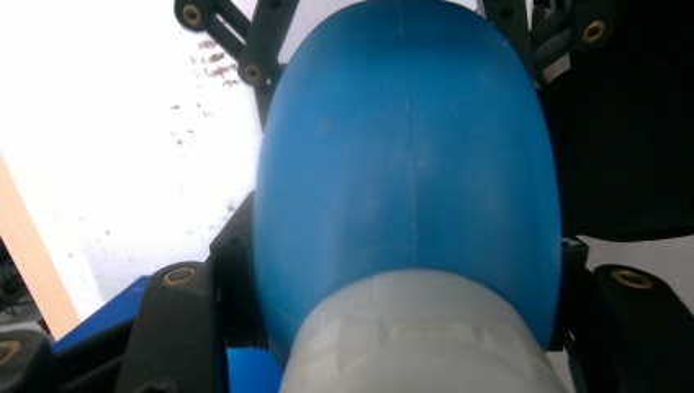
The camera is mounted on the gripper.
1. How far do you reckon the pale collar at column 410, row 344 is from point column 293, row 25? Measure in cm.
27.2 cm
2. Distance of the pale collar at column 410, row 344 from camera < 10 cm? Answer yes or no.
yes
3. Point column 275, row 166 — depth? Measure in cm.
7.6 cm
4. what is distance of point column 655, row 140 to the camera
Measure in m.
0.346 m
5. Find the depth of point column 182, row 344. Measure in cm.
5.7 cm
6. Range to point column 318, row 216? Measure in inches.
2.7 in
